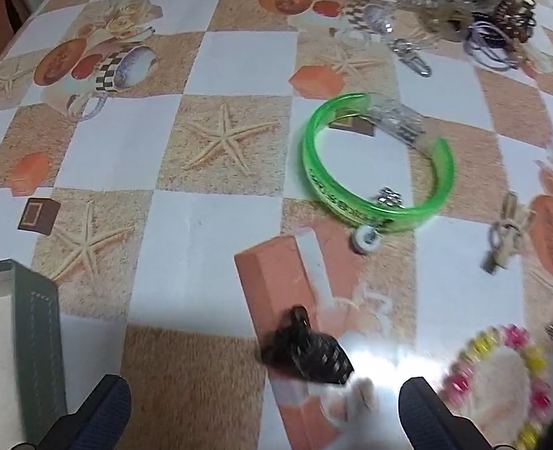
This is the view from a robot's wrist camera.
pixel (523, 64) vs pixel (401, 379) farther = pixel (523, 64)
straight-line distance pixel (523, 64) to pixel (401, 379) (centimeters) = 27.4
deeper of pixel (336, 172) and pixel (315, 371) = pixel (336, 172)
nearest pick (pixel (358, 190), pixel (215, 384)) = pixel (215, 384)
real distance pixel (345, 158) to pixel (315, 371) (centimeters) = 10.5
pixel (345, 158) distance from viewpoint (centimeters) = 17.9
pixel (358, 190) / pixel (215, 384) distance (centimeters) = 11.1
